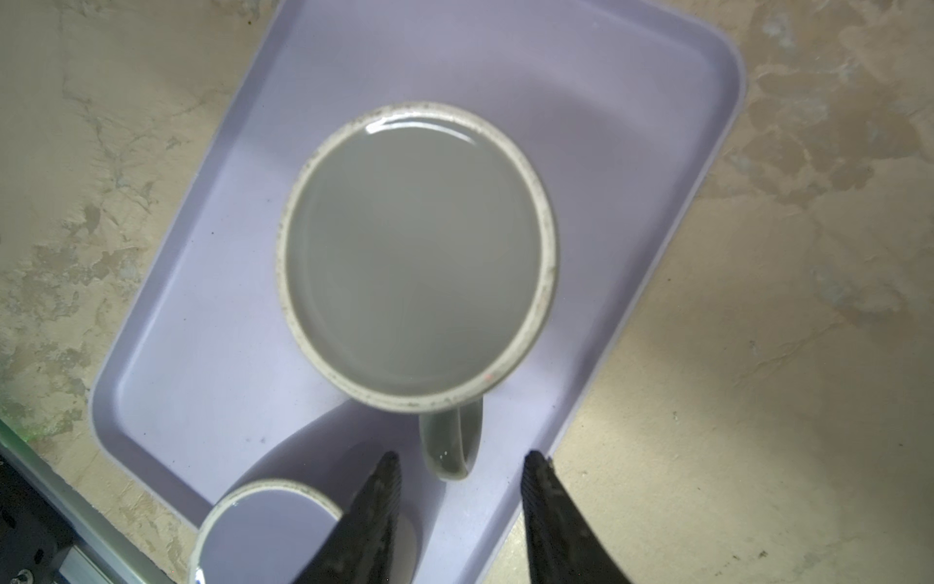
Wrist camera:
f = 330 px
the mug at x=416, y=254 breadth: 7.3 centimeters
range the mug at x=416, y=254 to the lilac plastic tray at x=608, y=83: 17.4 centimeters
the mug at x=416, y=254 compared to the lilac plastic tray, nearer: the mug
